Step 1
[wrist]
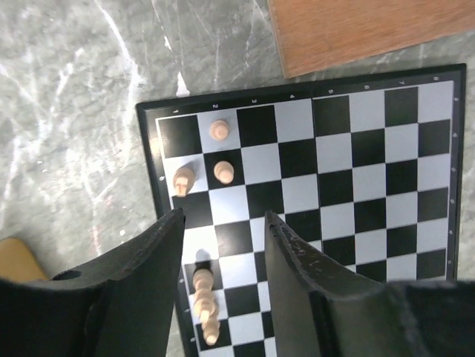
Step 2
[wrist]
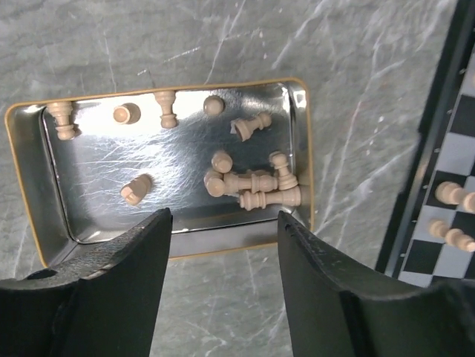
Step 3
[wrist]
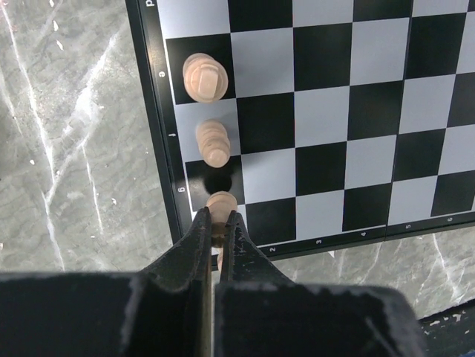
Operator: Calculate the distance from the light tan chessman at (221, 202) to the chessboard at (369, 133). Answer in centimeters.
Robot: Around 10.0 cm.
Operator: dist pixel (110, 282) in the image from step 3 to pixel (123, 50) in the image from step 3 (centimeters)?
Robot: Around 16.1 cm.
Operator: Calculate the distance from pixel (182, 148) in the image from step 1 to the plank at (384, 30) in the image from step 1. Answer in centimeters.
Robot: Around 19.2 cm.
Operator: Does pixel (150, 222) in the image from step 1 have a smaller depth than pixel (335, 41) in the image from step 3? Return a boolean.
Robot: False
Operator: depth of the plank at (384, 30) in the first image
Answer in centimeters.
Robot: Around 26.2 cm.
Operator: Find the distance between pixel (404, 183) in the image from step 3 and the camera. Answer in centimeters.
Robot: Around 20.5 cm.
